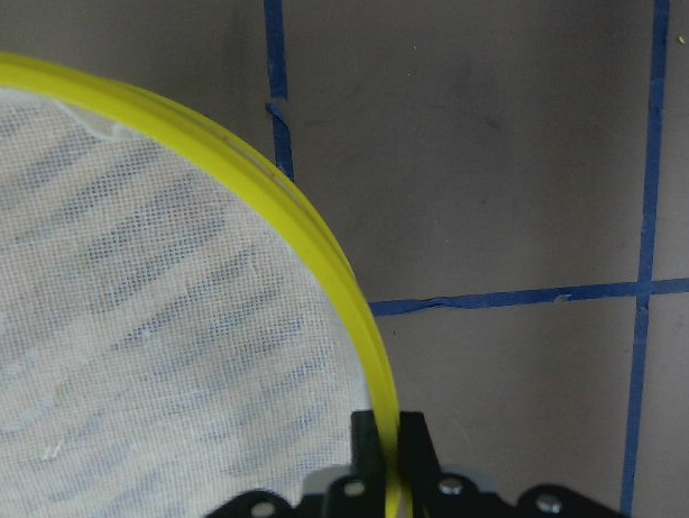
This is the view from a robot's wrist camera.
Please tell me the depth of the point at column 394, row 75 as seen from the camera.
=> The camera is separated from the point at column 394, row 75 by 306 mm.
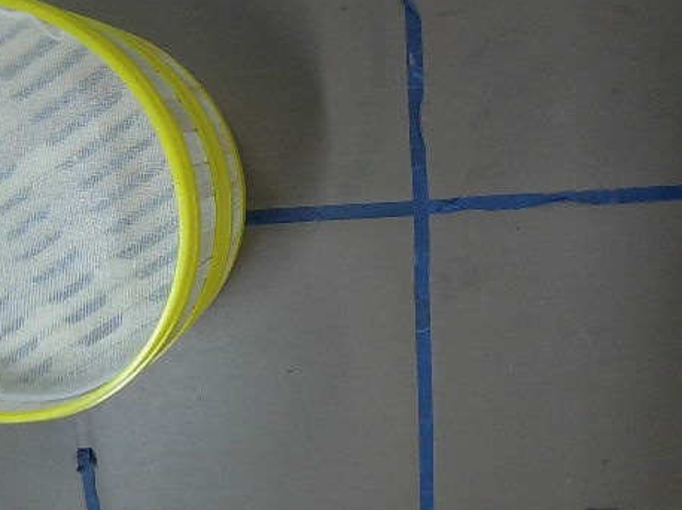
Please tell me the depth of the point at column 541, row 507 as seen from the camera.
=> The camera is separated from the point at column 541, row 507 by 492 mm.
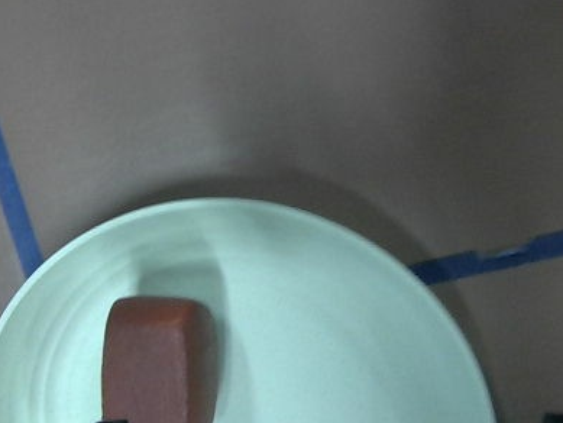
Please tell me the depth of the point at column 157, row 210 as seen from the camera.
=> The camera is separated from the point at column 157, row 210 by 247 mm.
